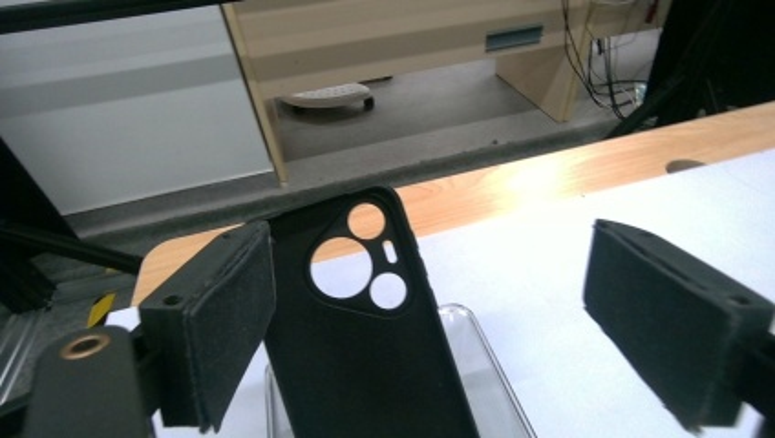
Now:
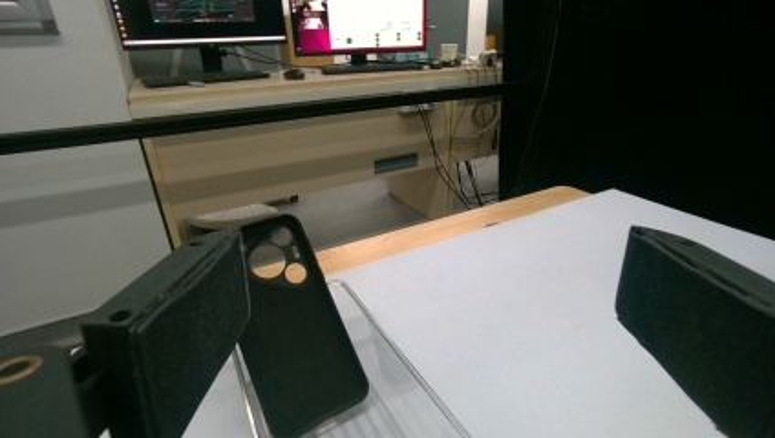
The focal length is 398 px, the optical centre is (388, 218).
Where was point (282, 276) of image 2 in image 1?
[365, 295]
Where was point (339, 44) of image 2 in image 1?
out of view
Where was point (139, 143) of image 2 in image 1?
[220, 9]
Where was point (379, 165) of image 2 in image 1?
[492, 41]
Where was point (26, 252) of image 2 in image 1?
[128, 127]
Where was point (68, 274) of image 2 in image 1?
[167, 151]
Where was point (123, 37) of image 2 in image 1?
out of view
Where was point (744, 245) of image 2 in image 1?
out of view
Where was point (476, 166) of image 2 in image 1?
[618, 46]
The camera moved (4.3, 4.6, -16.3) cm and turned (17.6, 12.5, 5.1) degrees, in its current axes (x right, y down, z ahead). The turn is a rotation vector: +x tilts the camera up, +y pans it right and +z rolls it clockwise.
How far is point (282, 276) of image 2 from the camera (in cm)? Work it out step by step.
In image 1: (365, 295)
Lens distortion: small
With the camera's turn undone = (365, 295) rotated by (-17.6, -12.5, -5.1) degrees = (281, 447)
Disparity in y = 447 - 276 = 171 px
Pixels from centre = 447 - 218 = 229 px
Depth = (focal length * move down - pixels from centre * move ahead) / disparity = (398 * 4.6 - 229 * (-16.3)) / 171 = (1830.8 - (-3732.7)) / 171 = 5563.5 / 171 = 32.5 cm
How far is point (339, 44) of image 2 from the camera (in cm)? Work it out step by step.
In image 1: out of view, so can't triangulate
Depth: about 175.3 cm
